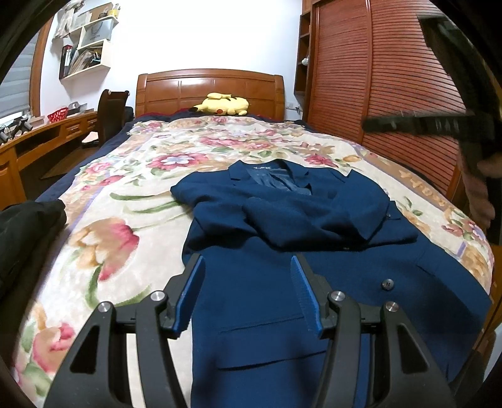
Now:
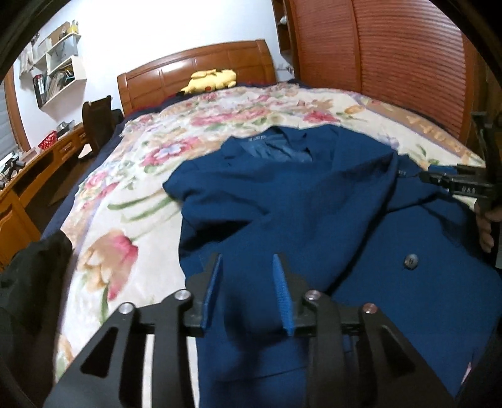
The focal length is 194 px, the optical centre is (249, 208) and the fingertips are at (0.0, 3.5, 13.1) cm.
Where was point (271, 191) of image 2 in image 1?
[274, 213]
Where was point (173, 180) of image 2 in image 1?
[183, 186]
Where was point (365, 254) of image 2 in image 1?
[349, 274]
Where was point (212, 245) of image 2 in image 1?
[216, 249]
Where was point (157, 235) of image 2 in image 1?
[160, 231]
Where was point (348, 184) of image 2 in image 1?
[344, 219]
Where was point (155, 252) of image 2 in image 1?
[157, 245]
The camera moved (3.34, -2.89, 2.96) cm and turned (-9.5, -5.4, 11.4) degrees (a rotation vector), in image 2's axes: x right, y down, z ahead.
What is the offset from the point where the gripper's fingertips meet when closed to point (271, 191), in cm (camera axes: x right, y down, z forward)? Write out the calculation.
Match in image 1: (274, 213)
Lens distortion: small
With the camera's turn undone = (274, 213) rotated by (9.5, 5.4, -11.4) degrees = (290, 174)
Shift in x = 290 - 271 = 19 px
Pixels from centre = 290 - 249 = 41 px
Depth = (focal length · move right - pixels from centre · move ahead) / shift = (194 · 3.34 - 41 · 2.96) / 19 = (647.96 - 121.36) / 19 = 526.6 / 19 = 27.7 cm
Right of the camera = (x - centre x) · depth / focal length = (271 - 249) · 27.7 / 194 = 3.1 cm
Down from the camera = (y - centre y) · depth / focal length = (191 - 208) · 27.7 / 194 = -2.4 cm
Offset = (right, down, depth) - fingertips = (3.1, -2.4, 27.7) - (0.0, 3.5, 13.1) = (3.1, -5.9, 14.6) cm
Between the fingers? no
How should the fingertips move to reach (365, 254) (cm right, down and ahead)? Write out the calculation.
Match in image 1: (349, 274)
Lens distortion: large, but it has little effect on this depth
With the camera's turn undone = (349, 274) rotated by (9.5, 5.4, -11.4) degrees = (378, 220)
Shift in y = 220 - 254 = -34 px
Pixels from centre = 220 - 208 = 12 px
Depth = (focal length · move down - pixels from centre · move ahead) / shift = (194 · (-2.89) - 12 · 2.96) / (-34) = (-560.66 - 35.52) / (-34) = -596.18 / (-34) = 17.5 cm
Right of the camera ≈ 12.3 cm
Down from the camera ≈ 4.8 cm
Offset = (right, down, depth) - fingertips = (12.3, 4.8, 17.5) - (0.0, 3.5, 13.1) = (12.3, 1.3, 4.4) cm
Between the fingers? no
